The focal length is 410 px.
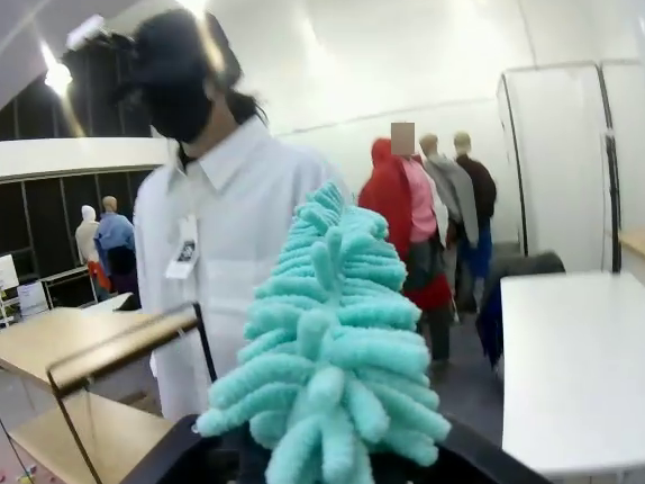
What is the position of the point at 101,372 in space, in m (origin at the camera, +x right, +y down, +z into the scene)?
(-0.214, 0.124, 0.337)

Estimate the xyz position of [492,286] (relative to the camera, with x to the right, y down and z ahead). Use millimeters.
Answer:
(949, 240, 2113)

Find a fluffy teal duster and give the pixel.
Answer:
[332,364]

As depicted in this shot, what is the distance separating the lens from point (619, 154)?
278.1 centimetres

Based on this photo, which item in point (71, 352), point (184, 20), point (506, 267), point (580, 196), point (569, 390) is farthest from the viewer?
point (580, 196)

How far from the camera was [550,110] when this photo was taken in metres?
3.058

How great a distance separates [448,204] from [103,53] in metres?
6.185

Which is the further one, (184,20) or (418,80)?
(418,80)

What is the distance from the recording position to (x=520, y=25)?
13.917 ft

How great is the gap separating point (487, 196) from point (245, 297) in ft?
9.699

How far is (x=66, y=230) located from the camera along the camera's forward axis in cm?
588.0

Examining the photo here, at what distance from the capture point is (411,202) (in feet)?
7.350

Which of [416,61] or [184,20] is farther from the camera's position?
[416,61]

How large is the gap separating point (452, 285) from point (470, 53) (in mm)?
3067

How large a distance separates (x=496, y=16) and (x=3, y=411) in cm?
688.9

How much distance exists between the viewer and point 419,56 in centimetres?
465.5

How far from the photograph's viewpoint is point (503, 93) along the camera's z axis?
3.225 m

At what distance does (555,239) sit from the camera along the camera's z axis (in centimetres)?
323.9
